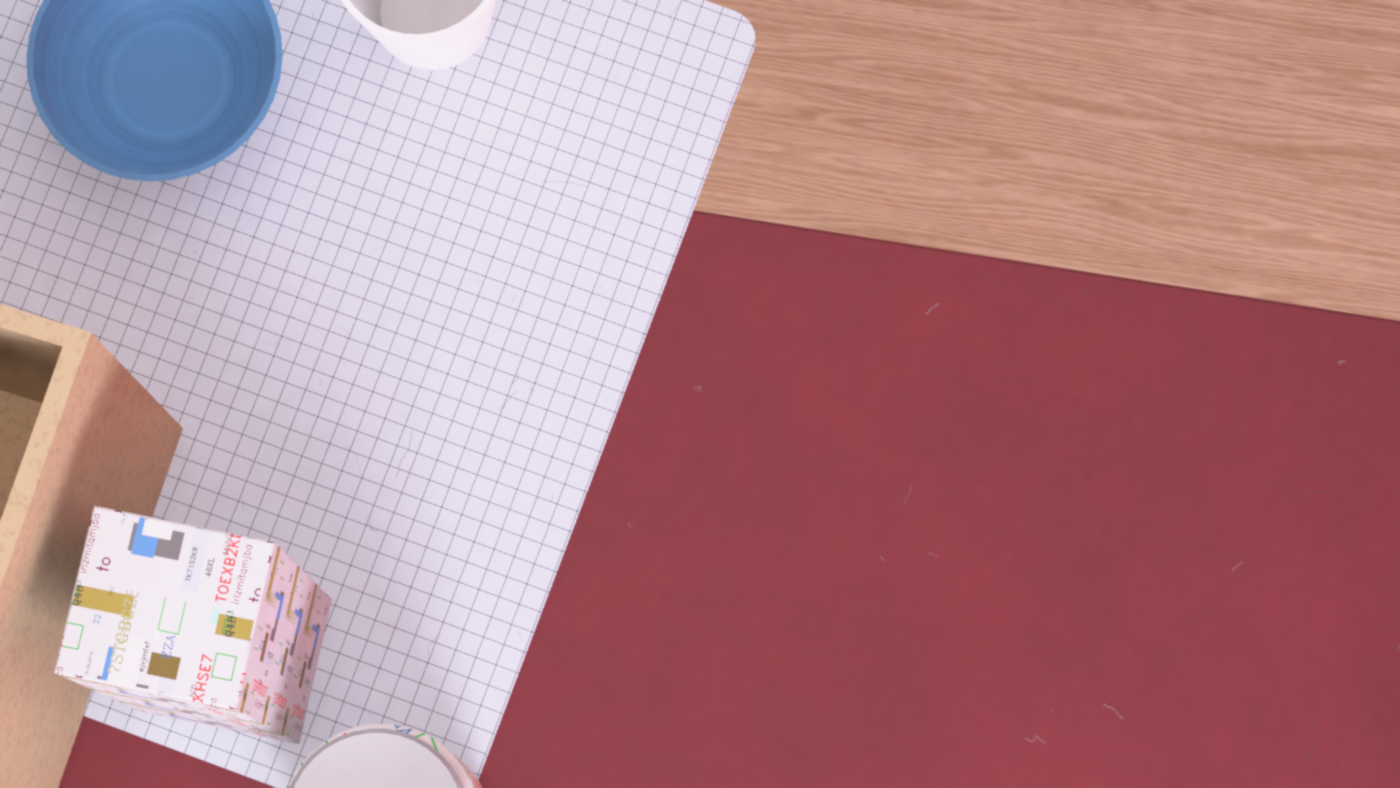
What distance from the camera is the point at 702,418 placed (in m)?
1.414

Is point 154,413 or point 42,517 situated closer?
point 42,517

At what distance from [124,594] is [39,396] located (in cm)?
21.5

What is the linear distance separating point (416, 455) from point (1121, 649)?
0.334 metres

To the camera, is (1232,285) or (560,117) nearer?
(560,117)

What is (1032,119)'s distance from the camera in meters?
2.414

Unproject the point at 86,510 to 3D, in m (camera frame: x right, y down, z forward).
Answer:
(-0.255, 0.048, 1.275)

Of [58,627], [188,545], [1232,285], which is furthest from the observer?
[1232,285]

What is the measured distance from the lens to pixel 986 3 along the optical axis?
243.1cm

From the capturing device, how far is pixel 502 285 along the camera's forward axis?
142.3 centimetres

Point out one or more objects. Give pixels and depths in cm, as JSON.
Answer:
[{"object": "bowl", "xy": [153, 80], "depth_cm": 143.6}]

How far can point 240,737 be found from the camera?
1385 millimetres

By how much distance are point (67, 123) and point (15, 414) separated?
5.35 inches

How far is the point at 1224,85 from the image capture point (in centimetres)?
242.0

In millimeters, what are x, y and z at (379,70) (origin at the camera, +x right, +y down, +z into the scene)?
(-151, -152, 1442)

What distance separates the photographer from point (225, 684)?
3.915 ft

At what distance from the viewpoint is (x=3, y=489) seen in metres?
1.402

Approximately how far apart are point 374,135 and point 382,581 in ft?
0.690
